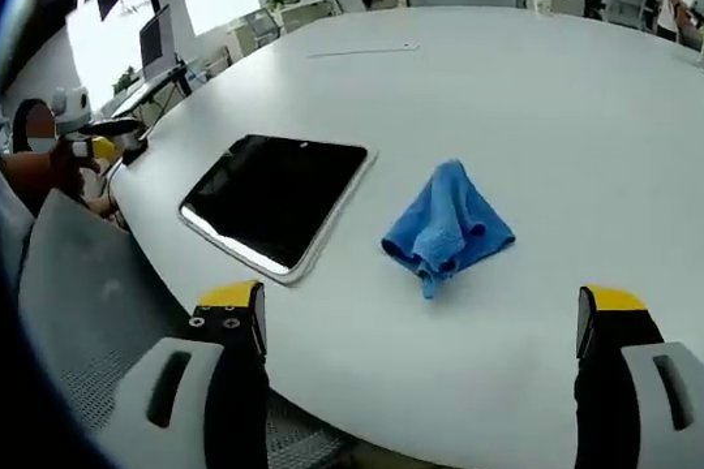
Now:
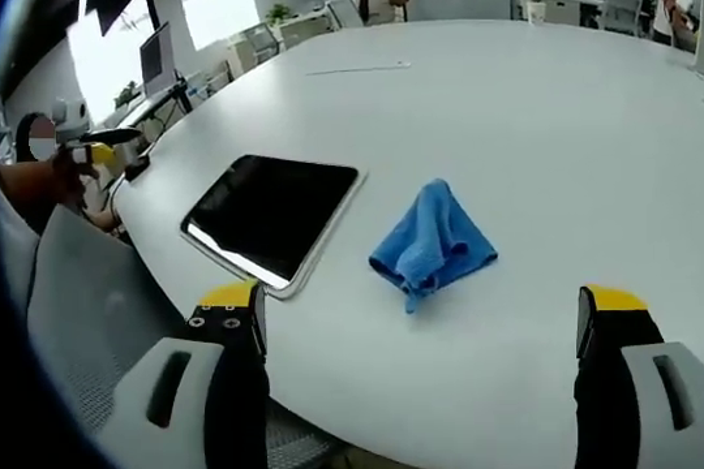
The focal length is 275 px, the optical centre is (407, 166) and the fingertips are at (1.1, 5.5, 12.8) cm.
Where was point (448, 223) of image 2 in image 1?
[465, 203]
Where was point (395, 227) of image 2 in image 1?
[409, 207]
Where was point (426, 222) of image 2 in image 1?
[443, 201]
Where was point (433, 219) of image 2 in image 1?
[450, 199]
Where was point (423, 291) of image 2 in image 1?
[442, 274]
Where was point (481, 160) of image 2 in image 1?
[493, 143]
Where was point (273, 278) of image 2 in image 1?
[274, 265]
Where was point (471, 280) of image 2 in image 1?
[488, 264]
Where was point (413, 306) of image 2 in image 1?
[432, 291]
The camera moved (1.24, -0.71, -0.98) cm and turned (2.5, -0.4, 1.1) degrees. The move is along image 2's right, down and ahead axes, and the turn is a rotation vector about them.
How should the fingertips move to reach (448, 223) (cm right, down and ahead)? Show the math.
Same point in image 1: (465, 203)
Lens distortion: small
Corrected for the turn = (465, 203) rotated by (-2.5, 0.4, -1.1) degrees = (468, 214)
Parallax in x = 468 - 448 = 20 px
Pixels from centre = 468 - 407 = 61 px
Depth = (focal length * move right - pixels from centre * move ahead) / parallax = (275 * 1.24 - 61 * (-0.98)) / 20 = (341 - (-59.78)) / 20 = 400.78 / 20 = 20.0 cm
Right of the camera ~ 3.1 cm
Down from the camera ~ 4.3 cm
Offset = (right, down, depth) - fingertips = (3.1, 4.3, 20.0) - (1.1, 5.5, 12.8) = (2.0, -1.2, 7.2) cm
Would closing now pinch that exact spot? no
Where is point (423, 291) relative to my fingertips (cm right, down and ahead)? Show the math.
Same point in image 1: (442, 274)
Lens distortion: small
Corrected for the turn = (442, 274) rotated by (-2.5, 0.4, -1.1) degrees = (447, 287)
Parallax in x = 447 - 423 = 24 px
Pixels from centre = 447 - 407 = 40 px
Depth = (focal length * move right - pixels from centre * move ahead) / parallax = (275 * 1.24 - 40 * (-0.98)) / 24 = (341 - (-39.2)) / 24 = 380.2 / 24 = 15.8 cm
Right of the camera ~ 1.0 cm
Down from the camera ~ 7.8 cm
Offset = (right, down, depth) - fingertips = (1.0, 7.8, 15.8) - (1.1, 5.5, 12.8) = (-0.1, 2.3, 3.0) cm
Would closing now pinch that exact spot? no
